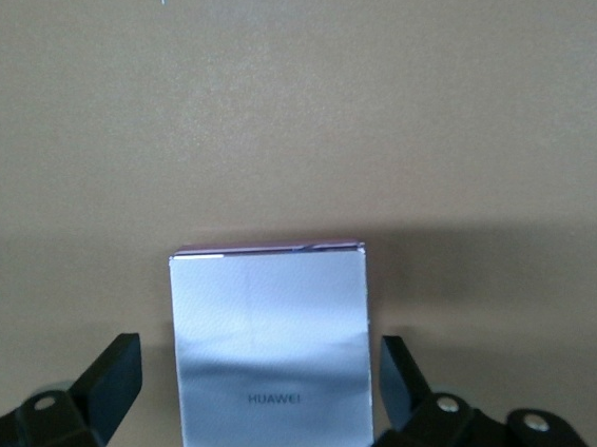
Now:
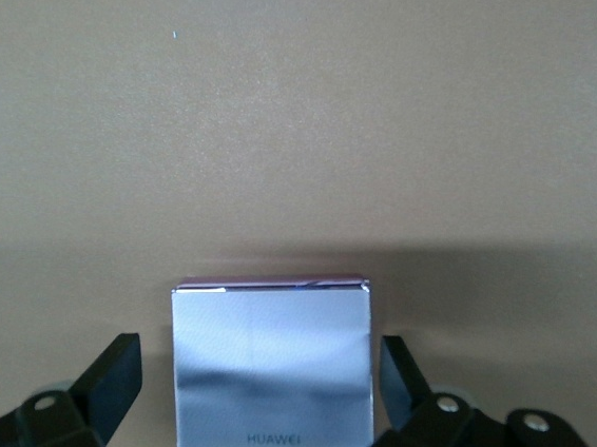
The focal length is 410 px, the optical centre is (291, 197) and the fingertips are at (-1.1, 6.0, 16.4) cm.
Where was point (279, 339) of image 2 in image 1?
[278, 313]
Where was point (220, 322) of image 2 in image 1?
[219, 292]
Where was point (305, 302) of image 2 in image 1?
[302, 267]
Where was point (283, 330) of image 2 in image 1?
[281, 301]
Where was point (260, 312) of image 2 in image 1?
[258, 280]
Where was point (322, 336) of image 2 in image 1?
[320, 309]
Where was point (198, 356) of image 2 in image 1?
[199, 334]
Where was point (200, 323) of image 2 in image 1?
[199, 294]
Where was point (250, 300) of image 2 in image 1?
[247, 267]
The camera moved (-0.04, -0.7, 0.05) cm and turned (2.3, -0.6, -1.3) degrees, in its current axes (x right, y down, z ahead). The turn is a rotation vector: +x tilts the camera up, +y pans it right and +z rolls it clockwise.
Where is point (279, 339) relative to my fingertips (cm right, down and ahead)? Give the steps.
Same point in image 1: (278, 313)
Lens distortion: small
Corrected for the turn = (278, 313) rotated by (-2.3, 0.6, 1.3) degrees = (279, 331)
Disparity in y = 331 - 339 = -8 px, too small to triangulate
Estimated depth ≈ 14.9 cm
Right of the camera = (x - centre x) × depth / focal length = (279 - 291) × 14.9 / 410 = -0.4 cm
Down from the camera = (y - centre y) × depth / focal length = (339 - 197) × 14.9 / 410 = 5.2 cm
From the fingertips = (right, down, depth) - fingertips = (-0.4, 5.2, 14.9) - (-1.1, 6.0, 16.4) = (0.7, -0.8, -1.5) cm
If I closed now, would that point be between the fingertips? yes
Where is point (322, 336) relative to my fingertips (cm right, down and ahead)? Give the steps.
Same point in image 1: (320, 309)
Lens distortion: small
Corrected for the turn = (320, 309) rotated by (-2.3, 0.6, 1.3) degrees = (322, 328)
Disparity in y = 328 - 336 = -8 px, too small to triangulate
Estimated depth ≈ 14.8 cm
Right of the camera = (x - centre x) × depth / focal length = (322 - 291) × 14.8 / 410 = 1.1 cm
Down from the camera = (y - centre y) × depth / focal length = (336 - 197) × 14.8 / 410 = 5.0 cm
From the fingertips = (right, down, depth) - fingertips = (1.1, 5.0, 14.8) - (-1.1, 6.0, 16.4) = (2.2, -1.0, -1.6) cm
If I closed now, would that point be between the fingertips? maybe
